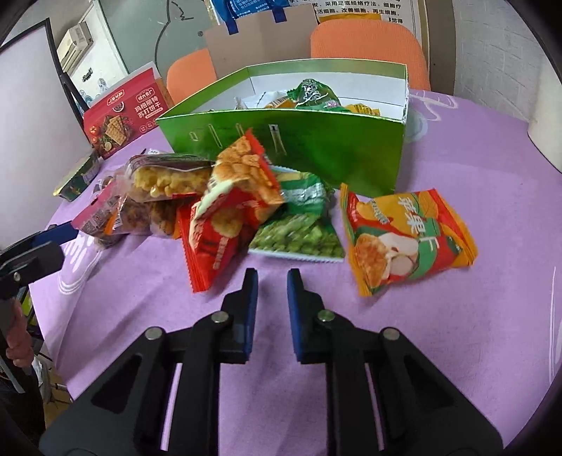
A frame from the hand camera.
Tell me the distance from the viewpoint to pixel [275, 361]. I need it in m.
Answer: Somewhere near 0.101m.
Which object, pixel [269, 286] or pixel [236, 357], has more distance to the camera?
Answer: It's pixel [269, 286].
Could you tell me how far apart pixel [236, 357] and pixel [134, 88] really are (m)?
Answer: Looks like 0.563m.
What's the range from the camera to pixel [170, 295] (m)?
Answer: The depth is 0.143m.
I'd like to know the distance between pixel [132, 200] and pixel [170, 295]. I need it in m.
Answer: Looks like 0.093m.
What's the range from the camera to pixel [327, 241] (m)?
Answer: That's 0.129m.
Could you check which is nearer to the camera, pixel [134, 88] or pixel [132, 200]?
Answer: It's pixel [132, 200].
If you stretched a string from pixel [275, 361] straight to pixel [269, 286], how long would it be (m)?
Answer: I get 0.048m.
